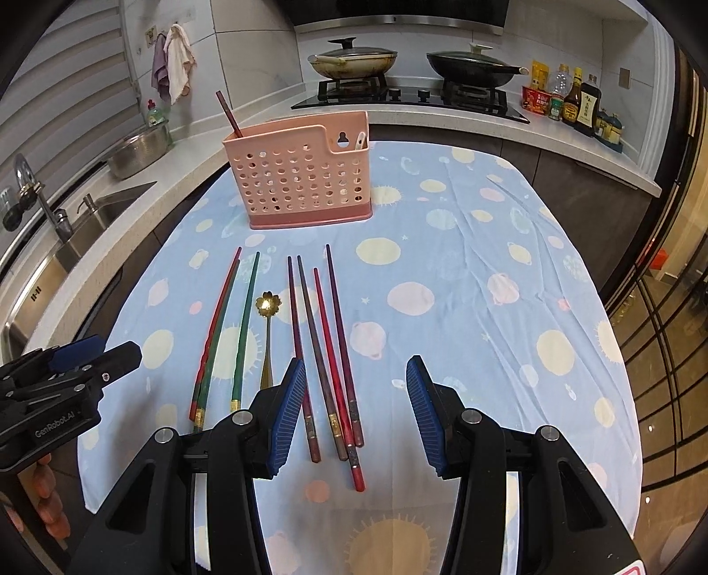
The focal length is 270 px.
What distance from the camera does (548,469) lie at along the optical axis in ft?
0.16

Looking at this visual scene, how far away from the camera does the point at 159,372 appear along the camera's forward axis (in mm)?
240

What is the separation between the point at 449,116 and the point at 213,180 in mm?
606

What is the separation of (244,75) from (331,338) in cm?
95.6

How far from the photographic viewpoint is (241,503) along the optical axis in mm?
45

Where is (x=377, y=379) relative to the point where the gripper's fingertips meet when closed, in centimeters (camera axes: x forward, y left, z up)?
(10.1, -1.8, -3.4)

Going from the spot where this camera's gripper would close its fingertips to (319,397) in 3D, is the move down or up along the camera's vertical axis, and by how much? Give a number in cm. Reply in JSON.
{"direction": "down", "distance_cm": 4.9}

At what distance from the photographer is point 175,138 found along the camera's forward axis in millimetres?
752

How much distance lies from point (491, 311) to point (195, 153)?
744 mm

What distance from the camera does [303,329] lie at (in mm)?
268

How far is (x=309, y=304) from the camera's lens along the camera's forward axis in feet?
0.94

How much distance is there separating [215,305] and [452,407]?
29.1 cm

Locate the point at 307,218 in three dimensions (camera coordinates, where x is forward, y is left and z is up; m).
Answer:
(0.370, 0.067, 0.110)

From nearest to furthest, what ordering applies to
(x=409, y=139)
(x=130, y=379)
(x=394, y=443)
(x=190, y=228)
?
1. (x=394, y=443)
2. (x=130, y=379)
3. (x=190, y=228)
4. (x=409, y=139)

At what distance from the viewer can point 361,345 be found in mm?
253

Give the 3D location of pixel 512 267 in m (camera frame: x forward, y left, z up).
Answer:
(0.301, -0.195, 0.037)

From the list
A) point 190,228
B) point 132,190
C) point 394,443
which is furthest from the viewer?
point 132,190

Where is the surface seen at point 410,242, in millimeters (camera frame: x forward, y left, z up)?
(338, -69, 69)

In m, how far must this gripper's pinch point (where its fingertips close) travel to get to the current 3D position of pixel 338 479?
0.12

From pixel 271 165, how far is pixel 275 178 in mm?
20

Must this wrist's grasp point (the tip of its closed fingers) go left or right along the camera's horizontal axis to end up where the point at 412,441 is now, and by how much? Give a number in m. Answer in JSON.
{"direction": "right", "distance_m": 0.043}

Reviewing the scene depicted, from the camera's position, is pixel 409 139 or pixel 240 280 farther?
pixel 409 139

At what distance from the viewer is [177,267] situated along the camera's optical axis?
1.129ft

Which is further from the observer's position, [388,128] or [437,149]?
[388,128]

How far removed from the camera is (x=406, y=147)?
506 millimetres

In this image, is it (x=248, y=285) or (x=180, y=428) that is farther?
(x=248, y=285)

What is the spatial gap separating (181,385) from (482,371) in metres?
0.29
